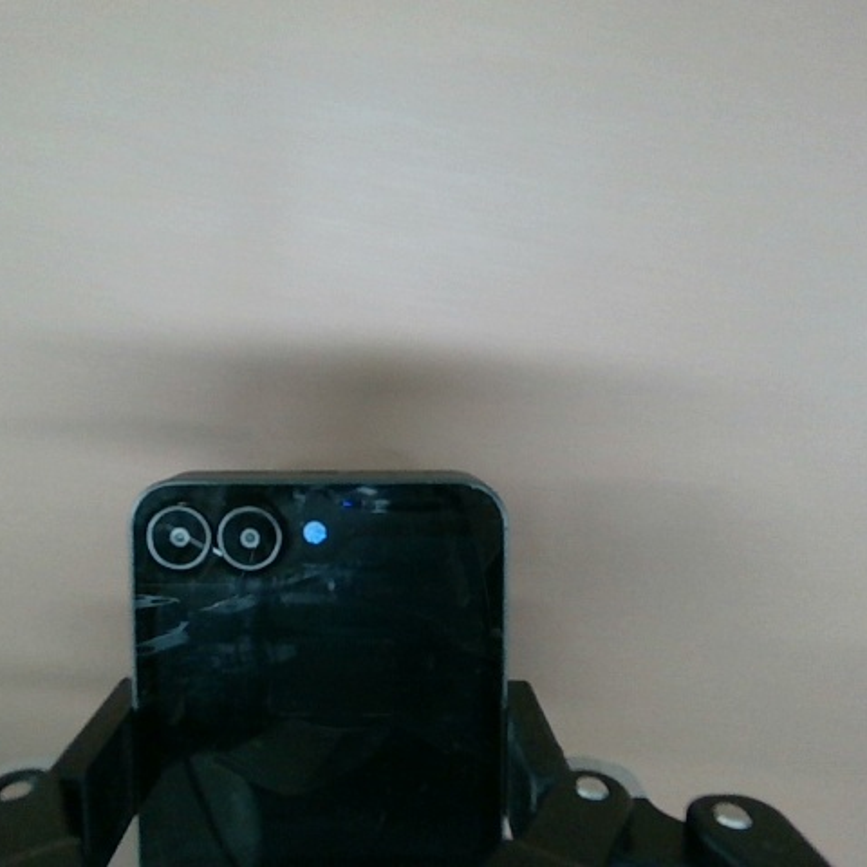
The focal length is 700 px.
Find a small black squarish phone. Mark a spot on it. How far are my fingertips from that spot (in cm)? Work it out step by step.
Where the fingertips would meet: pixel (324, 706), depth: about 16.4 cm
Small black squarish phone: pixel (320, 609), depth: about 13.2 cm
Forward = object depth - fingertip depth = 13.2 - 16.4 = -3.2 cm
Right of the fingertips: about 0.1 cm
Down from the fingertips: about -3.1 cm
Total distance = sqrt(forward^2 + right^2 + down^2) = sqrt((-3.2)^2 + 0.1^2 + (-3.1)^2) = 4.5 cm
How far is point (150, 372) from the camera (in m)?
0.203
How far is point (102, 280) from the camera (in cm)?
19.8
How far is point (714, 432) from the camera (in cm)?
20.7
